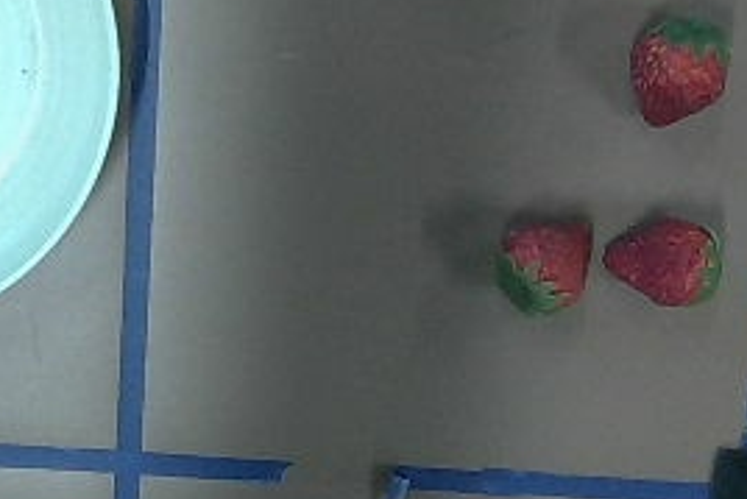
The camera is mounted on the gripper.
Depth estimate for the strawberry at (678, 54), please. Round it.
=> The strawberry at (678, 54) lies at roughly 43cm from the camera.
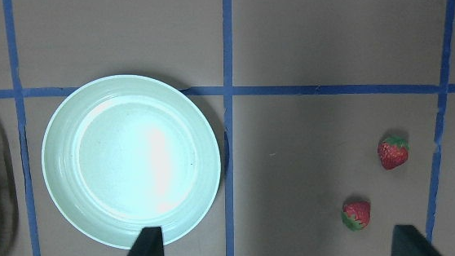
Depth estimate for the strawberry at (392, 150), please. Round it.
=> The strawberry at (392, 150) lies at roughly 41cm from the camera.
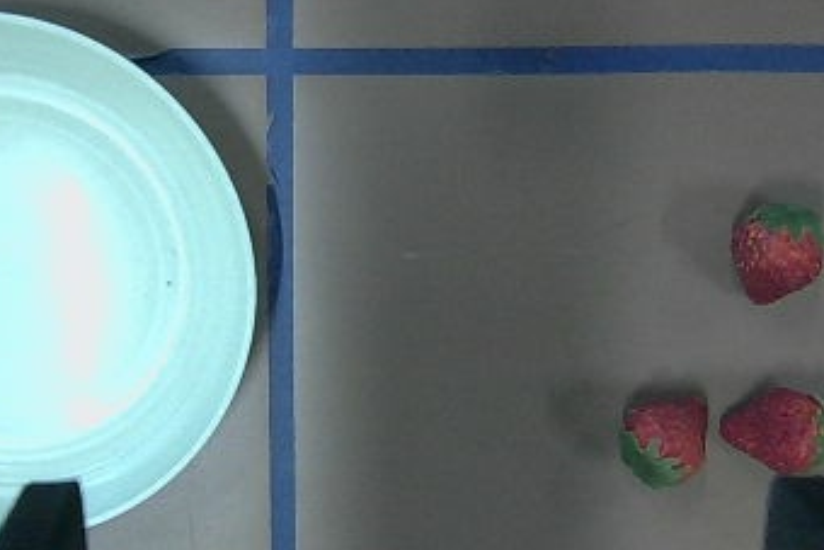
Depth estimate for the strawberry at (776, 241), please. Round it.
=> The strawberry at (776, 241) lies at roughly 40cm from the camera.
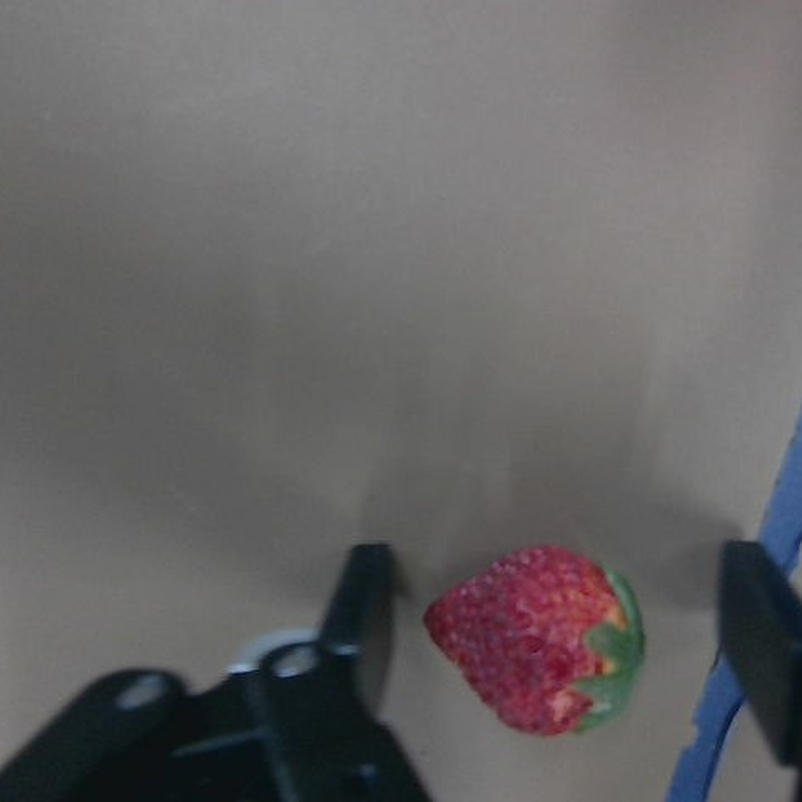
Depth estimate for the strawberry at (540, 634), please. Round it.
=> The strawberry at (540, 634) lies at roughly 12cm from the camera.
